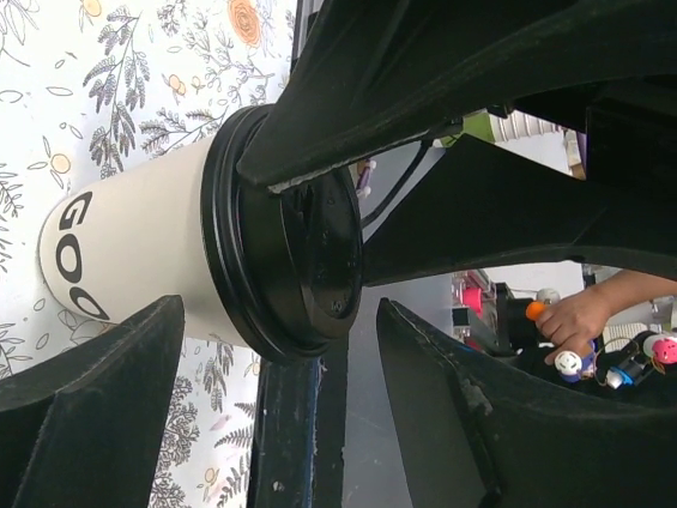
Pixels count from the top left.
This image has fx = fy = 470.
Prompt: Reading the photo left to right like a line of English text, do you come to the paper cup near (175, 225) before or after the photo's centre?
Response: before

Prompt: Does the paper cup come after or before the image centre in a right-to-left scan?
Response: after

